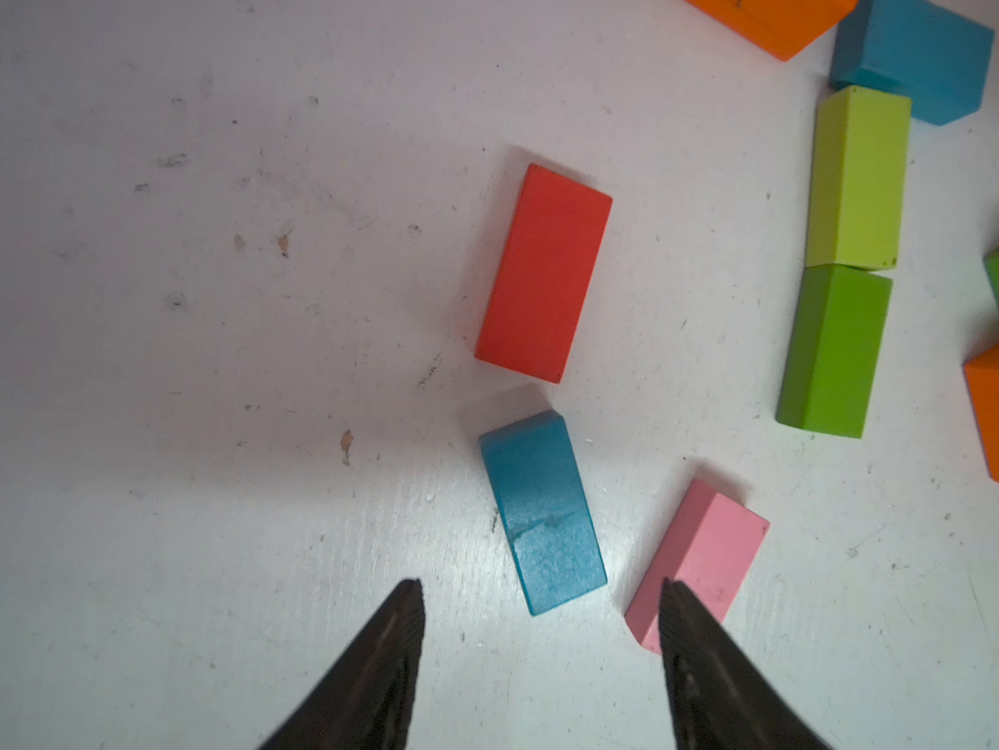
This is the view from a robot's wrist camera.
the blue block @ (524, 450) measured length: 0.061 m
